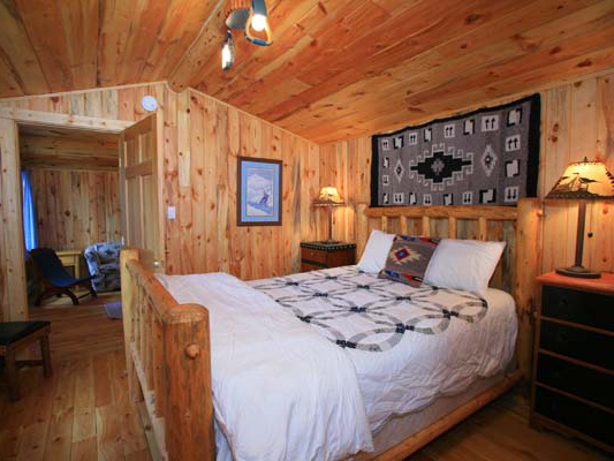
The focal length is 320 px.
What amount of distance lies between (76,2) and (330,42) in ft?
4.63

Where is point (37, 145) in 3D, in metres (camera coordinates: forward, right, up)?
(4.30, -3.71, 1.16)

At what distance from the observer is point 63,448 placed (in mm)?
1720

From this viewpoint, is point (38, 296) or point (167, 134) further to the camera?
point (38, 296)

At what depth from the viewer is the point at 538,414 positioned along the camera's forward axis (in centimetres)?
192

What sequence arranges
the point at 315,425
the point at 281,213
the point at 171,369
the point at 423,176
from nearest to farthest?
the point at 171,369 → the point at 315,425 → the point at 423,176 → the point at 281,213

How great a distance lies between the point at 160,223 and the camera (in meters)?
2.23

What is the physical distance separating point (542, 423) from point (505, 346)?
440 millimetres

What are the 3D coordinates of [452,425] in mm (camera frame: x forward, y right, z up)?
(1719, 757, -1024)

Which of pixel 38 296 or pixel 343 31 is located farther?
pixel 38 296

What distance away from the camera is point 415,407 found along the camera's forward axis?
147cm

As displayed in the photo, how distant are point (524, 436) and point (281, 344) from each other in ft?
5.34

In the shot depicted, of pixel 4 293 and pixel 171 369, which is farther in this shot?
pixel 4 293

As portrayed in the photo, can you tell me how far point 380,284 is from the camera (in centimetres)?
245

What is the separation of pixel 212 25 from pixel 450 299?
2327mm

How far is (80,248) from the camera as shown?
5.49 m

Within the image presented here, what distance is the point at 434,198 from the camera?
2.87m

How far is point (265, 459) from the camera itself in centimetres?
98

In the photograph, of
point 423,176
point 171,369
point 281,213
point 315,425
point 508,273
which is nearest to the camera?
point 171,369

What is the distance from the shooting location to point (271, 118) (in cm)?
360

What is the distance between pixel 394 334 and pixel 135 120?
2.92 m

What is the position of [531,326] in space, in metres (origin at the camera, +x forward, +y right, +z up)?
(2.23, 1.51, -0.65)

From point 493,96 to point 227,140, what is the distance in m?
2.49
